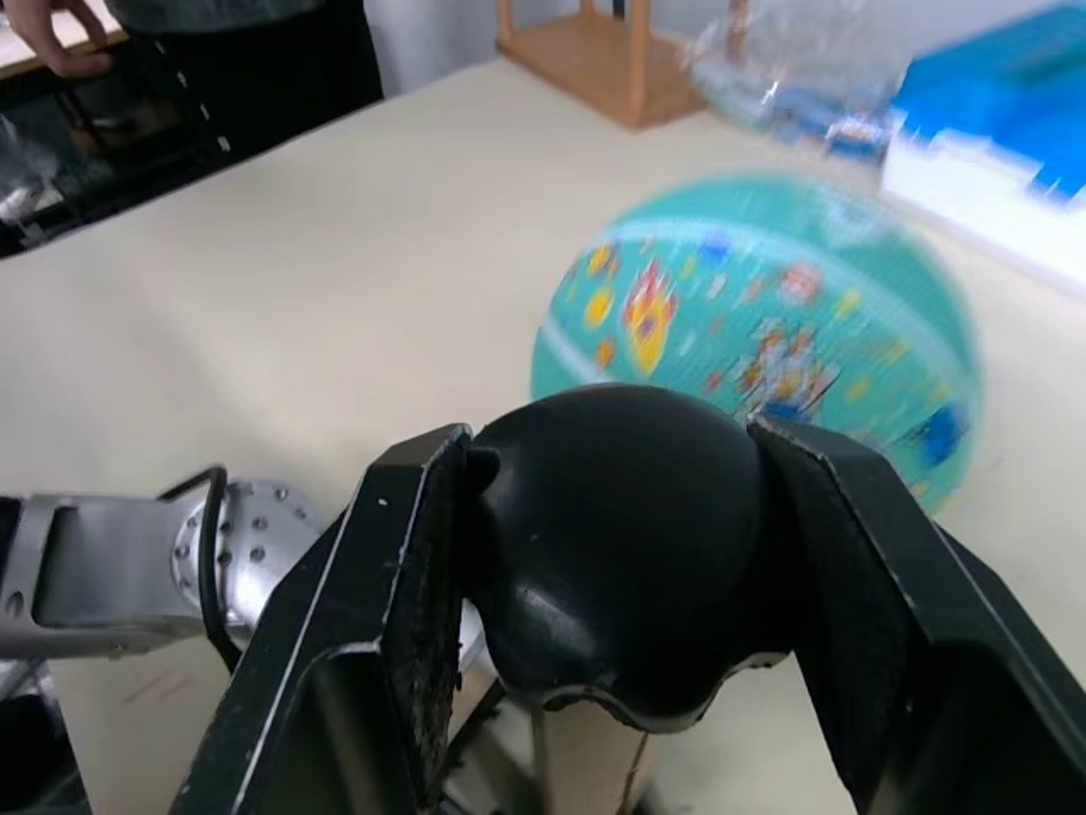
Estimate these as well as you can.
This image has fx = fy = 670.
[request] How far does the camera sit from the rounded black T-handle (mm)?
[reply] ~74 mm
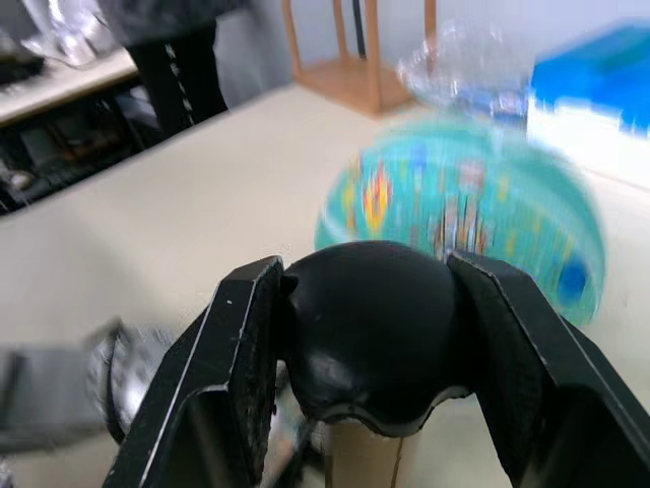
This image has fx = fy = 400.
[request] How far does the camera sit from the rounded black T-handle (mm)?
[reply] ~70 mm
